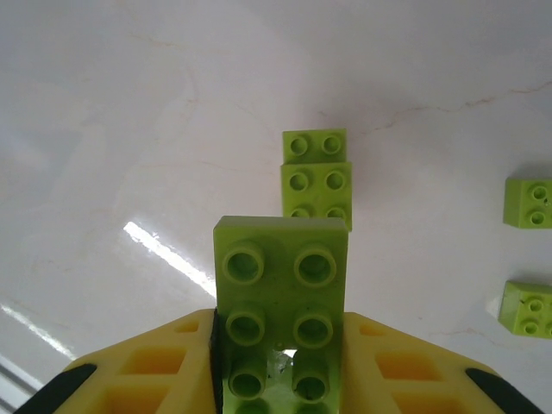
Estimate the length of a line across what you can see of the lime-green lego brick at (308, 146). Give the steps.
True size ≈ 3.0 cm
Edges: (284, 147), (346, 145)
Apparent size = √((346 - 284)² + (147 - 145)²) = 62 px
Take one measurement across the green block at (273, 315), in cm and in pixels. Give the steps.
True size ≈ 3.0 cm
Edges: (219, 315), (342, 315)
Apparent size = 342 - 219 = 123 px
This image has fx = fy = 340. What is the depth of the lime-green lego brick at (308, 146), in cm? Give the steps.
Distance from the camera = focal length · true size / apparent size = 340 · 3.0 / 62 = 16.5 cm
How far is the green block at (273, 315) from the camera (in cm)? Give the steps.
Distance from the camera = focal length · true size / apparent size = 340 · 3.0 / 123 = 8.3 cm
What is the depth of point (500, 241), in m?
0.239
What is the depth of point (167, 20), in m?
0.238
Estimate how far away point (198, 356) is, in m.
0.067
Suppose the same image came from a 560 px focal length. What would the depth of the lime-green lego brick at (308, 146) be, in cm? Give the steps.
Distance from the camera = focal length · true size / apparent size = 560 · 3.0 / 62 = 27.1 cm
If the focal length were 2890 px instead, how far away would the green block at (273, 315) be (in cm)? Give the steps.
Distance from the camera = focal length · true size / apparent size = 2890 · 3.0 / 123 = 70.5 cm
